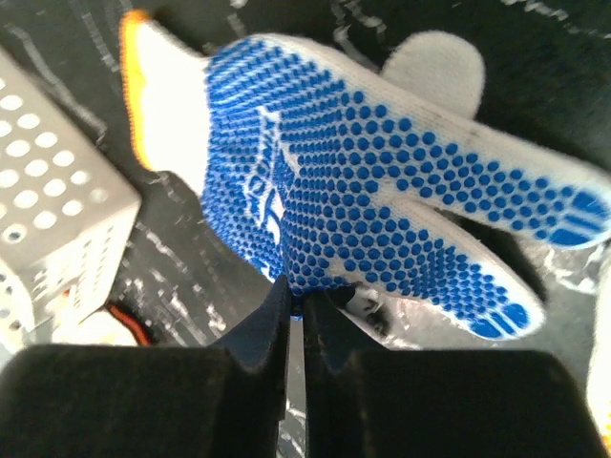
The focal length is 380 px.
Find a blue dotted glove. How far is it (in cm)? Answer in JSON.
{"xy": [321, 167], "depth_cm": 11.3}
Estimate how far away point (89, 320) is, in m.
0.43
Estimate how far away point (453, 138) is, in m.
0.10
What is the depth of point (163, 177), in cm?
21.2
